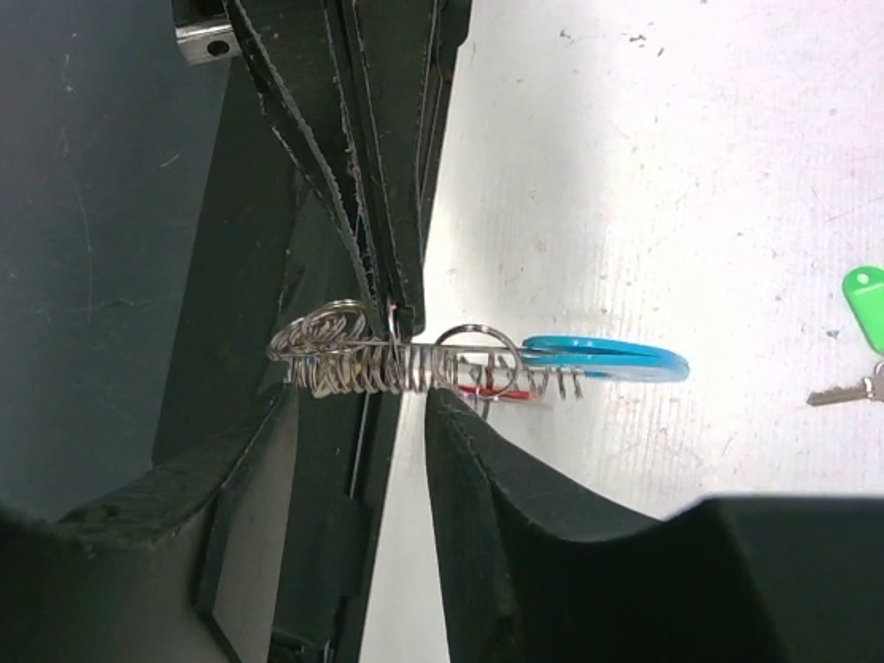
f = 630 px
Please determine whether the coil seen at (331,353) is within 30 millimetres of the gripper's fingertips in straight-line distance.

Yes.

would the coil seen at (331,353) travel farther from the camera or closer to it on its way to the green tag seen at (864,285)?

Farther.

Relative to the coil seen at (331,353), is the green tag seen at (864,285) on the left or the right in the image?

Right.

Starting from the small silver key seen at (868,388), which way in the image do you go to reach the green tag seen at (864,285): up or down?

Up.

